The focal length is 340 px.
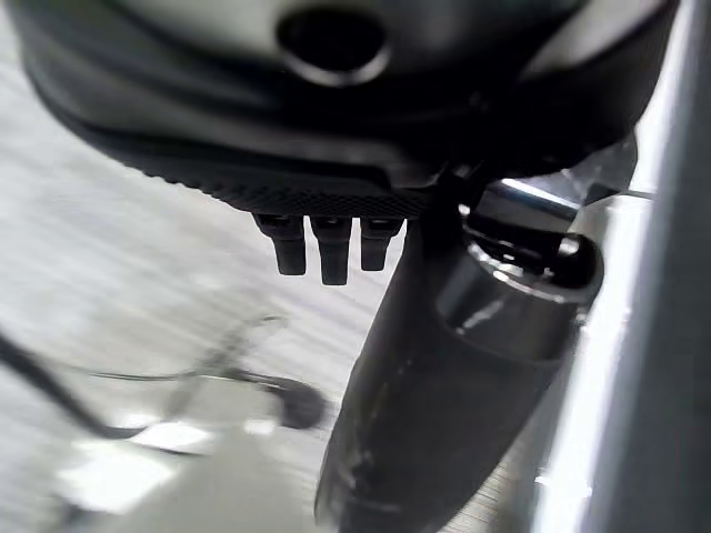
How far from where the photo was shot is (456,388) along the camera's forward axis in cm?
6.3

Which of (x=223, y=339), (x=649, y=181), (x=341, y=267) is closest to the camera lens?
(x=341, y=267)

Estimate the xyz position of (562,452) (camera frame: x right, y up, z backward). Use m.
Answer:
(0.293, -0.262, -0.512)

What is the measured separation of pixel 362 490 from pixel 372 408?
23 millimetres

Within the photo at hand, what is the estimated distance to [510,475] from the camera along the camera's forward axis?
2.004 ft

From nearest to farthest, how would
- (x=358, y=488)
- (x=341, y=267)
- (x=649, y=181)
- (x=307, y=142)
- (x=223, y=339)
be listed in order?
(x=307, y=142) → (x=358, y=488) → (x=341, y=267) → (x=223, y=339) → (x=649, y=181)

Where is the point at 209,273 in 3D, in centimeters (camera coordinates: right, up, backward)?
(-24.5, 0.9, -51.8)

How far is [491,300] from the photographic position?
0.185 ft

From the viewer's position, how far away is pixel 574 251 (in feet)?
0.207

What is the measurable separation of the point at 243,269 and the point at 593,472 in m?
0.623

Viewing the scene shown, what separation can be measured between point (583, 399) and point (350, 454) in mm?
578

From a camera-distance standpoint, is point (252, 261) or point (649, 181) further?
point (649, 181)

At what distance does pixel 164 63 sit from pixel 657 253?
818 mm

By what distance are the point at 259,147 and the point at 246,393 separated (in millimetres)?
522

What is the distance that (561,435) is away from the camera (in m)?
0.526

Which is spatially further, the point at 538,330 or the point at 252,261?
the point at 252,261

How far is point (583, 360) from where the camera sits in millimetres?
553

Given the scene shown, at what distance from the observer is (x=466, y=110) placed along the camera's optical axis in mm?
47

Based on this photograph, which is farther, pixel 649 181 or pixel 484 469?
pixel 649 181

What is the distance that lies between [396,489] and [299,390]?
48.7 cm

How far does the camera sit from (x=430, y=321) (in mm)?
61

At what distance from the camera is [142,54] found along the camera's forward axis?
0.041m

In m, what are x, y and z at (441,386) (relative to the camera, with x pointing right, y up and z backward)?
(0.014, -0.020, -0.064)
